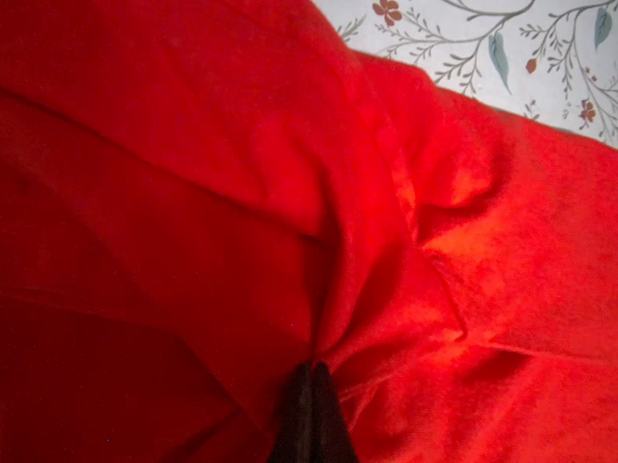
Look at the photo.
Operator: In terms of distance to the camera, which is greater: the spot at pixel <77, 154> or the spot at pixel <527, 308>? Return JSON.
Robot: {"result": "spot at pixel <527, 308>"}
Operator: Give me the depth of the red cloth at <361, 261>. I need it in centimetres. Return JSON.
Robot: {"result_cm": 10.0}
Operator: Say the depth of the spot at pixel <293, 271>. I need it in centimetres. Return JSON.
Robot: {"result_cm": 9.8}
